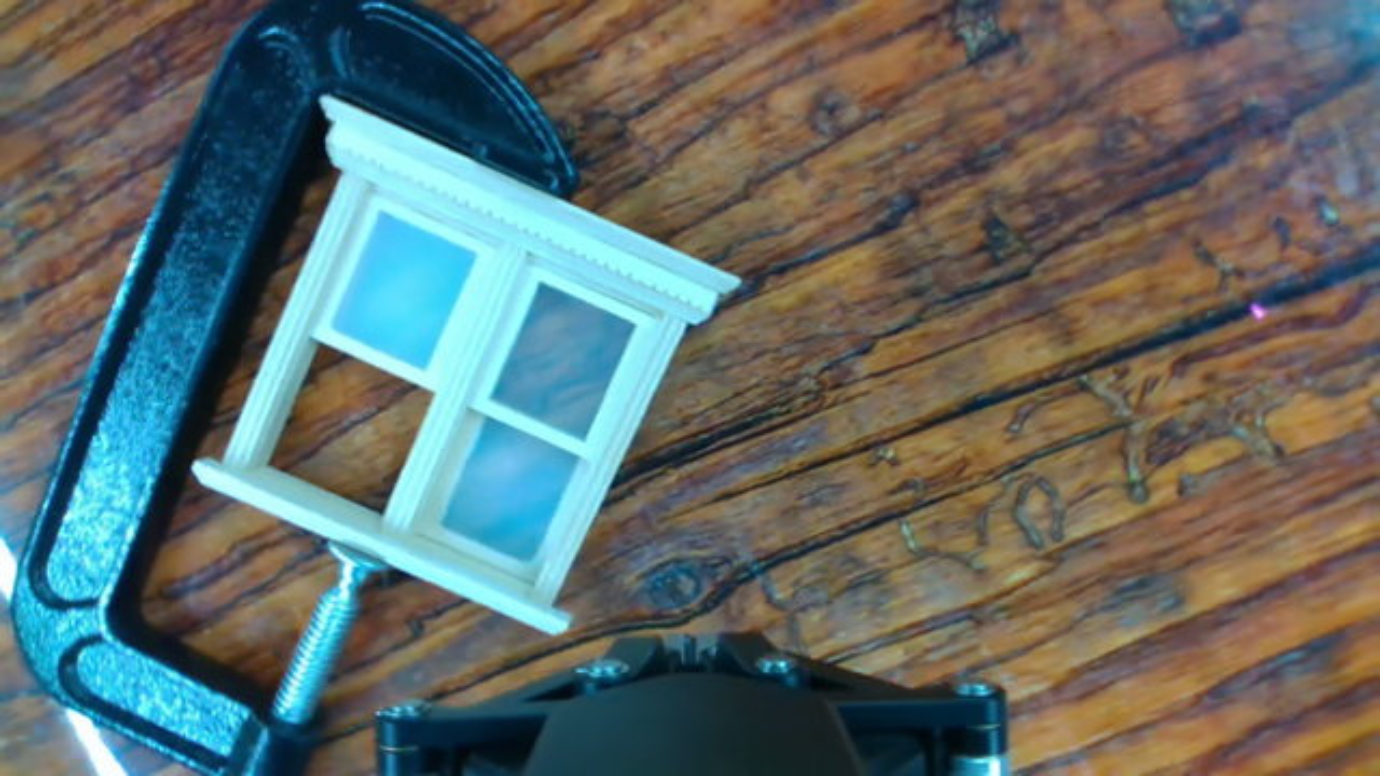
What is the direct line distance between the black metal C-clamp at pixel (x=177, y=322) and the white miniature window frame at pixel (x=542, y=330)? 13.7 cm
